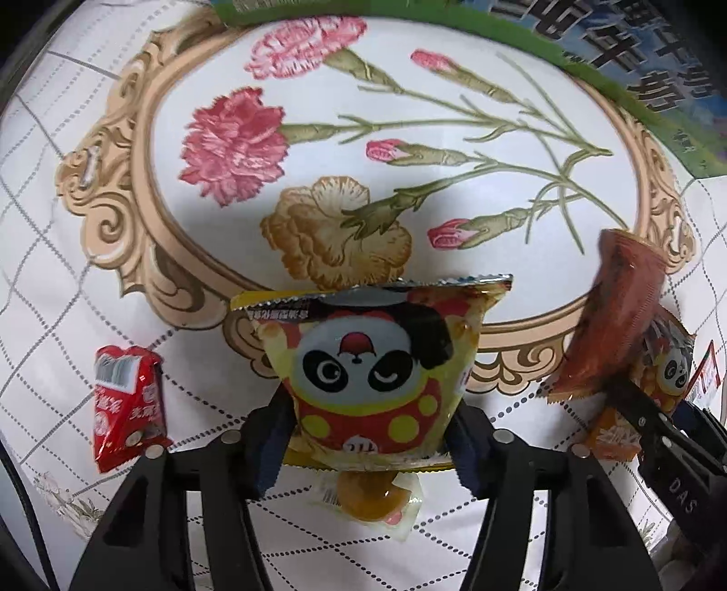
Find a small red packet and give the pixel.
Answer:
(126, 404)

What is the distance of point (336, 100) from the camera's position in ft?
0.232

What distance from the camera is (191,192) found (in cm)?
8.5

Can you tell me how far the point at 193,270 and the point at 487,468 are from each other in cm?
12.4

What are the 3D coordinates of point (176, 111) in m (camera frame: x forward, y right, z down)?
(0.068, -0.073, -0.077)

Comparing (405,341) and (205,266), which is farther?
(205,266)

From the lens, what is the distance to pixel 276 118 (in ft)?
0.245

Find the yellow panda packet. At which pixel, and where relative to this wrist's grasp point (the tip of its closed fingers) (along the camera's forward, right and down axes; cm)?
[370, 363], offset (-5.9, 0.2, -2.1)

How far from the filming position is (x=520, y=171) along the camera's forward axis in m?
0.075

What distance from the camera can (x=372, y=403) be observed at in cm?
7.5

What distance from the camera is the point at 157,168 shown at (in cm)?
7.8

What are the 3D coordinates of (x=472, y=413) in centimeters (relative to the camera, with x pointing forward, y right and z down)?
(8.5, 3.7, 3.5)

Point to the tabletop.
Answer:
[67,272]

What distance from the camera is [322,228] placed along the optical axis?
0.090m

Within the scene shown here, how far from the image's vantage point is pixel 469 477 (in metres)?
0.067

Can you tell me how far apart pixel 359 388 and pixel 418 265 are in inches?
1.80

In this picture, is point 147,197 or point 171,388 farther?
point 171,388

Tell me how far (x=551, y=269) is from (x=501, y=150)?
0.157ft

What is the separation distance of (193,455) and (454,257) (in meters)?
0.106

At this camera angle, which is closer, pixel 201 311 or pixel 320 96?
pixel 320 96
